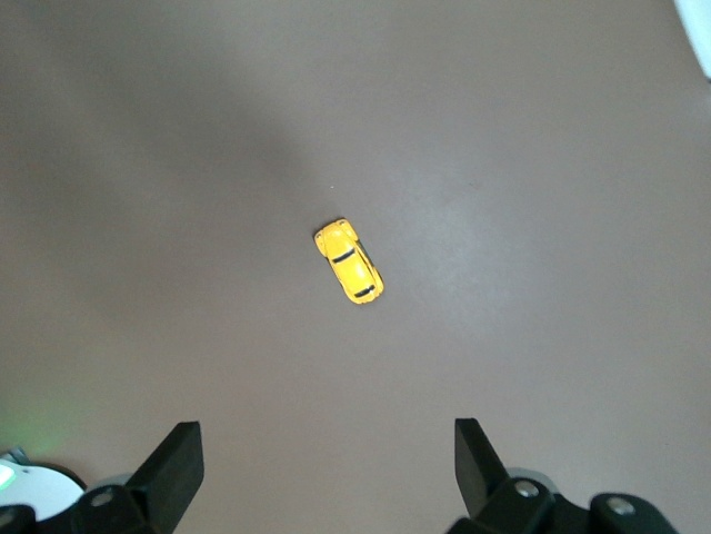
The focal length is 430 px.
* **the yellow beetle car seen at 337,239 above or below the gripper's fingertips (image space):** above
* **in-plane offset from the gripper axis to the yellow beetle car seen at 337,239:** 0.010 meters to the left and 0.054 meters up
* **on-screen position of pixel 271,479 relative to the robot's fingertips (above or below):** below
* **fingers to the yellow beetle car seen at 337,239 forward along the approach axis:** 0.331 meters
